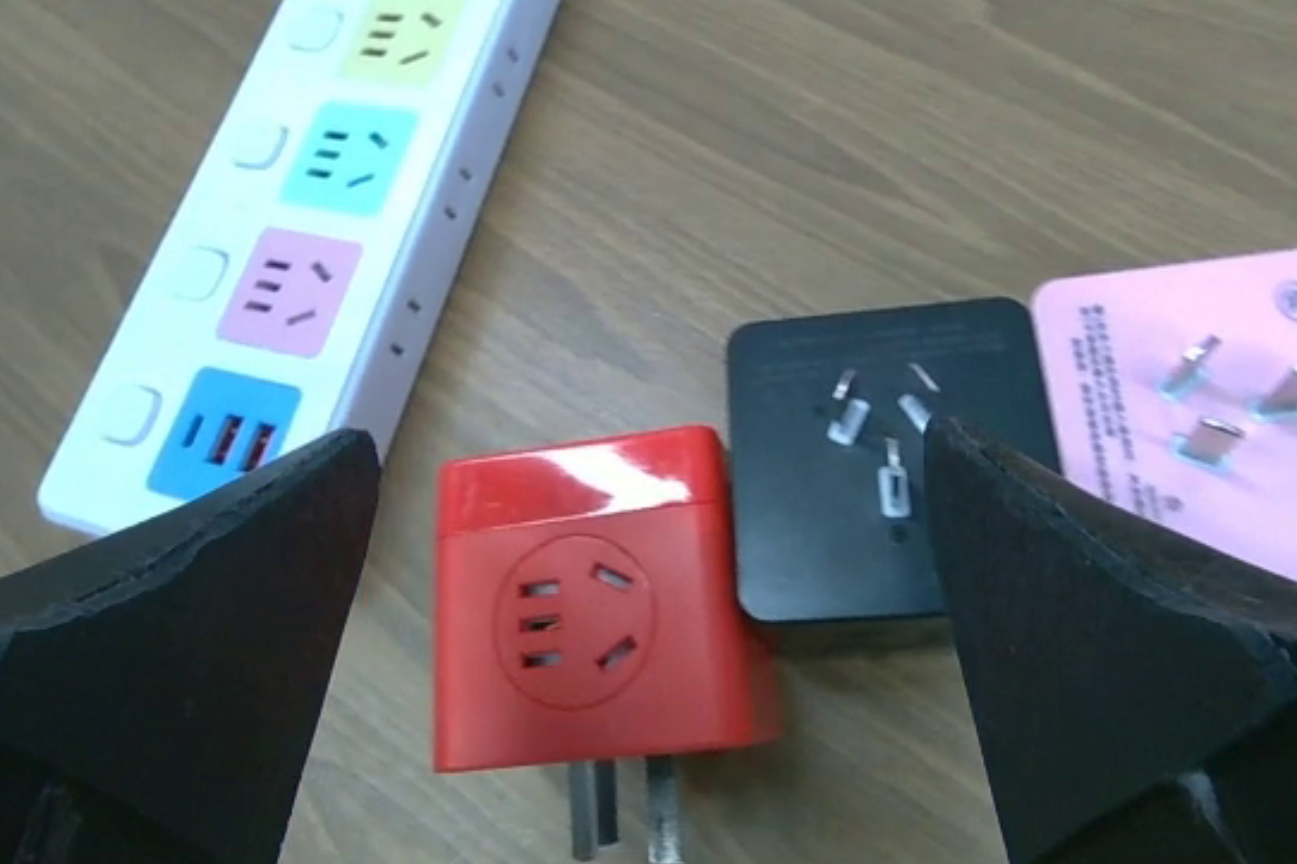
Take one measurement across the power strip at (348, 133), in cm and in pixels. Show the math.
Actual size ≈ 8.3 cm
Edge pixels: (243, 81), (481, 200)
Apparent size = √((481 - 243)² + (200 - 81)²) = 266 px
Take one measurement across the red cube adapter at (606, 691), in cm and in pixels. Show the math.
Actual size ≈ 7.6 cm
Edge pixels: (606, 439), (606, 841)
Apparent size = 841 - 439 = 402 px
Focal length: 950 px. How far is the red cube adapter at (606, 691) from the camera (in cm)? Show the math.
Depth = focal length · actual size / apparent size = 950 · 7.6 / 402 = 18.0 cm
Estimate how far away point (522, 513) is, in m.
0.182
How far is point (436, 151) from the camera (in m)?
0.260
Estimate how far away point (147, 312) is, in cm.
25.7
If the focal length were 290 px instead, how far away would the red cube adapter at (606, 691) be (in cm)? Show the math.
Depth = focal length · actual size / apparent size = 290 · 7.6 / 402 = 5.5 cm
